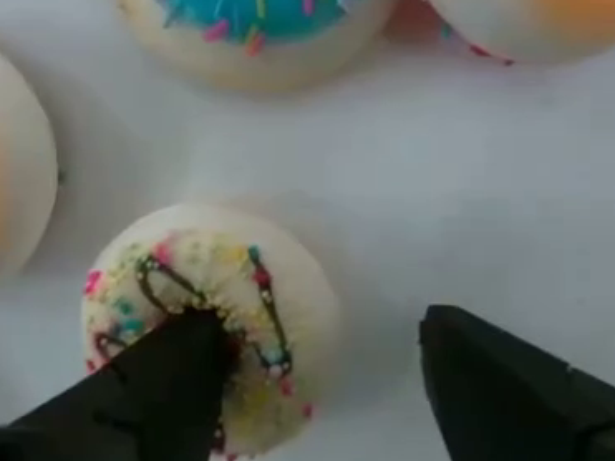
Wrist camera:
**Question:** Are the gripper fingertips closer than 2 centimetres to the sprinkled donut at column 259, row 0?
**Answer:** no

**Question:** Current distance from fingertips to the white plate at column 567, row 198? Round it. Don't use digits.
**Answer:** five centimetres

